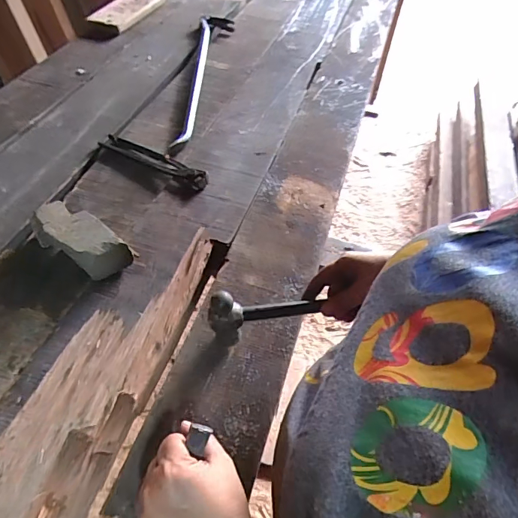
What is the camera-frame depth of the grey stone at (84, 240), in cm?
58.7
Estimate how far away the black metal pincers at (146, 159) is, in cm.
73.6
